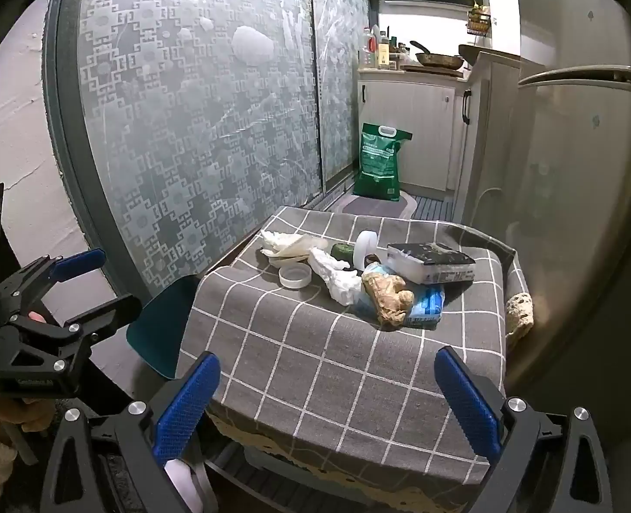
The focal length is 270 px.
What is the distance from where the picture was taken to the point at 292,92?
0.834 meters

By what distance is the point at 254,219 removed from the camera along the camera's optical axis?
2.808 feet

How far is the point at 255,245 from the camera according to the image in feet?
0.962

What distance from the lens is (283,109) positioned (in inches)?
32.44

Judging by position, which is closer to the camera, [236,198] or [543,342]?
[543,342]

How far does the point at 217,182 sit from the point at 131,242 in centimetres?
28.6

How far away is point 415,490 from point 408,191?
5.063 ft

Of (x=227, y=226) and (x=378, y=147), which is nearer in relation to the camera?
(x=227, y=226)

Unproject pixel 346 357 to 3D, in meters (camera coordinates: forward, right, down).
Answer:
(0.175, 0.021, 0.070)

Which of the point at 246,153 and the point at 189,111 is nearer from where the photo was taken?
the point at 189,111

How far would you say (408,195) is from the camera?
1482 mm

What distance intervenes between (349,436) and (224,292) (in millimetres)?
156

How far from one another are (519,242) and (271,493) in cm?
64.2

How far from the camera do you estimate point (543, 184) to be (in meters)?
0.207

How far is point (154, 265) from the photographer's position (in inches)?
21.50

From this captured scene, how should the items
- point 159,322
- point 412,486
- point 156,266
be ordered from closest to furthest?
point 412,486, point 159,322, point 156,266

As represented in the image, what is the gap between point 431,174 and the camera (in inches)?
53.77

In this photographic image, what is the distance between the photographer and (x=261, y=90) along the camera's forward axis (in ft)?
2.308

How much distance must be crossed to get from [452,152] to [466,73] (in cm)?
47.7

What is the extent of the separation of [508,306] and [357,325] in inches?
6.33

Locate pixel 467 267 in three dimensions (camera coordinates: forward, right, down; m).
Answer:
(0.209, 0.134, 0.008)

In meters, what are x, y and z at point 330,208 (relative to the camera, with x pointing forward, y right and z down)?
(1.319, 0.072, -0.239)

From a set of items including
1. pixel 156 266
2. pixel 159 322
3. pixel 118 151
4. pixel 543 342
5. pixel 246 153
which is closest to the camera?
pixel 543 342
